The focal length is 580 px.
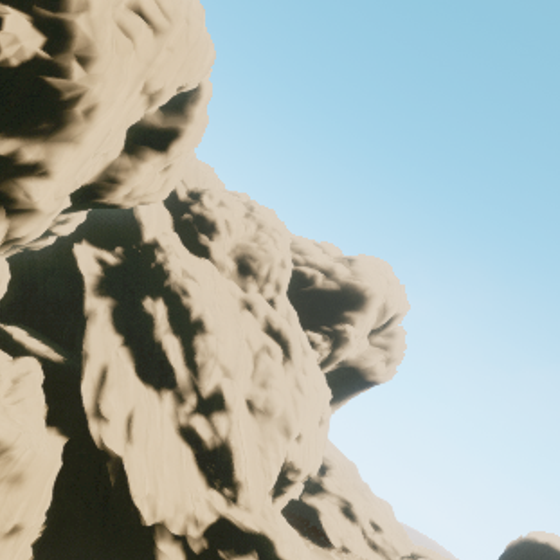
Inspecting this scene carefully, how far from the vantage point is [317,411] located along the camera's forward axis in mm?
49792

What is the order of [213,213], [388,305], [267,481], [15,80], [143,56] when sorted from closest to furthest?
[15,80] < [143,56] < [267,481] < [213,213] < [388,305]

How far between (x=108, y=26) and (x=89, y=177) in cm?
743

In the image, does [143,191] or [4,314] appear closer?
[143,191]

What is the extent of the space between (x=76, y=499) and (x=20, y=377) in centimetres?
788

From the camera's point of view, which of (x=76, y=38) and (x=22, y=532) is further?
(x=22, y=532)

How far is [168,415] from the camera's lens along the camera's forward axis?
37706mm

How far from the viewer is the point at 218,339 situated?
42.3 meters

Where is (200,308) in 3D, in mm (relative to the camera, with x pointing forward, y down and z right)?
(42846, 2356, -6136)

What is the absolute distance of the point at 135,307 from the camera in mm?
41904

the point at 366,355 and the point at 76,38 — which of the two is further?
the point at 366,355

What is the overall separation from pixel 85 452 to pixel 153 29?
22.9 meters

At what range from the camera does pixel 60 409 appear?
34.4m

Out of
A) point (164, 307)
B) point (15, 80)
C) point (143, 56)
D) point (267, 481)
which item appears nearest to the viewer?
point (15, 80)

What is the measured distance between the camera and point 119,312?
4106 centimetres

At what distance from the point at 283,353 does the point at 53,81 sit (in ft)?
104

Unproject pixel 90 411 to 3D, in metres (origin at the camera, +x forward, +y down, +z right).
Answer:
(33.07, 8.01, -11.52)

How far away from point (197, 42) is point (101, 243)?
72.4 ft

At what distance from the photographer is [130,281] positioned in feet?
144

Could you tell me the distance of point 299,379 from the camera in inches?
1852

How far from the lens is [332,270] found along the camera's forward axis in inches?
2739

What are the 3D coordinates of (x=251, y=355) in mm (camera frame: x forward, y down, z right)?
(45530, 6238, -2505)

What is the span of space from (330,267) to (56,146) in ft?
164
